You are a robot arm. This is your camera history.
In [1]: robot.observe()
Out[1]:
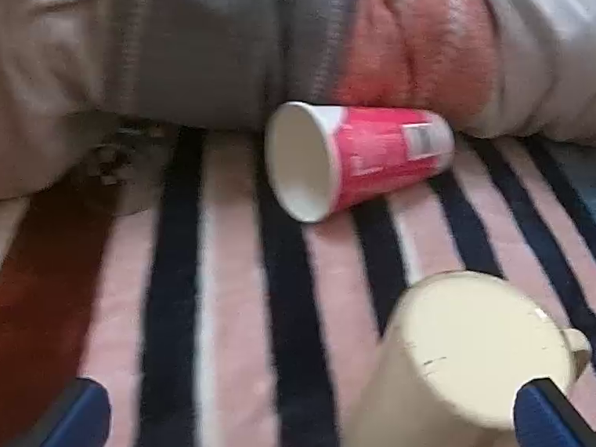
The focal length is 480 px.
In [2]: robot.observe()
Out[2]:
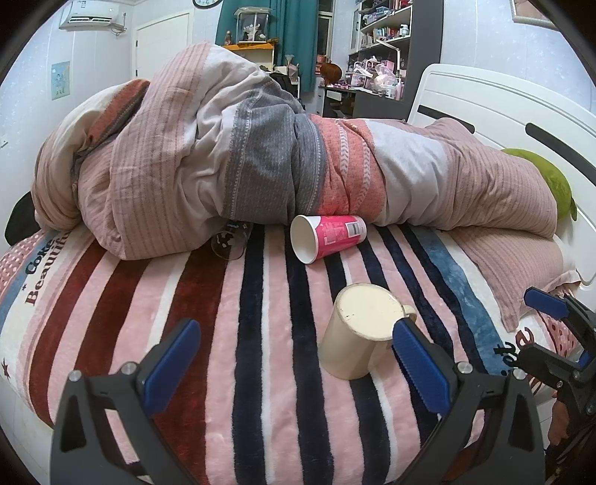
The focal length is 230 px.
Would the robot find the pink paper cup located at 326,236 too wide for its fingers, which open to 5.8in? nope
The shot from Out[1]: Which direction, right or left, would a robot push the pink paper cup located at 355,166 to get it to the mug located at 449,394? right
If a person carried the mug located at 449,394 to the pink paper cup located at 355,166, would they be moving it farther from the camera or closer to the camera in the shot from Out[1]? farther
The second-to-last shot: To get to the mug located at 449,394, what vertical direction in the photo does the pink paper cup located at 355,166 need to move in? down
